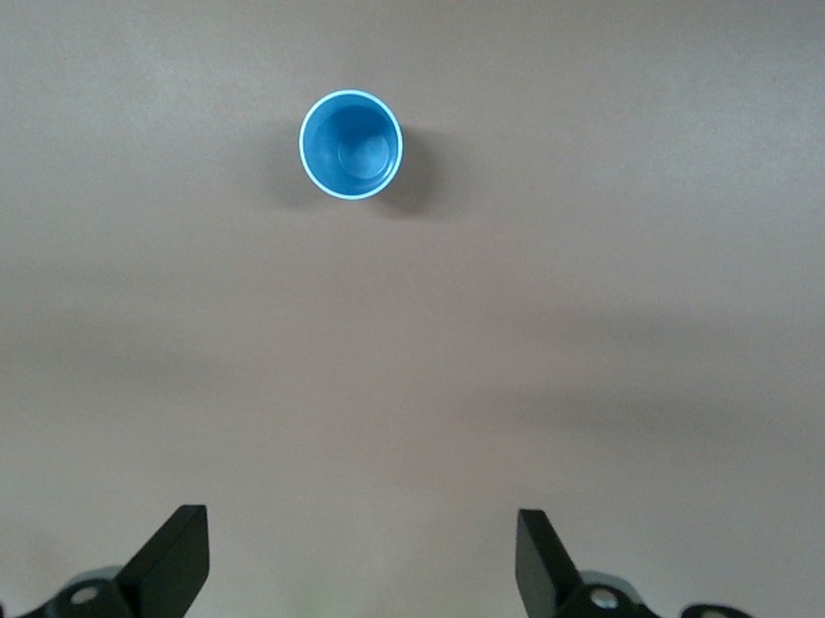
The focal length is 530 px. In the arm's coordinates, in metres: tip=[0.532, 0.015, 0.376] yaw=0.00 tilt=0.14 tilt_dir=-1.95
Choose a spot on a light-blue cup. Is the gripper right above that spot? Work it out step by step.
Light-blue cup: at (351, 146)
Where the gripper would land: (406, 295)
Offset right in the picture ≈ -0.049 m
Offset up in the picture ≈ 0.144 m
Picture right, in the arm's axes = (cos(yaw), sin(yaw)) = (cos(0.00), sin(0.00)) = (1.000, 0.000)
Picture up, in the arm's axes = (-sin(yaw), cos(yaw)) = (0.000, 1.000)
Move = offset right × picture right + offset up × picture up = -0.049 × (1.000, 0.000) + 0.144 × (0.000, 1.000) = (-0.049, 0.144) m
New position = tip + move = (0.532, 0.015) + (-0.049, 0.144) = (0.483, 0.159) m
Length of the move = √((-0.049)² + 0.144²) = 0.152 m
Lined up (within 0.02 m)? 0.152 ≥ 0.02, so no
